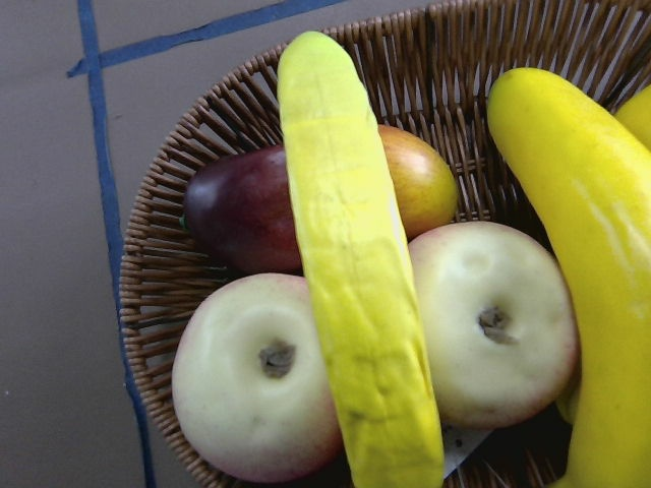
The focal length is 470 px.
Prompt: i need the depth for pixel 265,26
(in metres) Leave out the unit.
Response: 0.270

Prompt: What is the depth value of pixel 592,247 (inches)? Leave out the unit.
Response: 6.0

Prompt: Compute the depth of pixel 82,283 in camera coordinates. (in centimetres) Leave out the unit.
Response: 26.8

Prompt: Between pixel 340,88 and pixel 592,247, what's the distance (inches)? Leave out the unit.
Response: 3.9

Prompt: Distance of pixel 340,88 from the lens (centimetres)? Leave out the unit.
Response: 16.6

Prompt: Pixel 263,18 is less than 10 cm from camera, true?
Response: No.

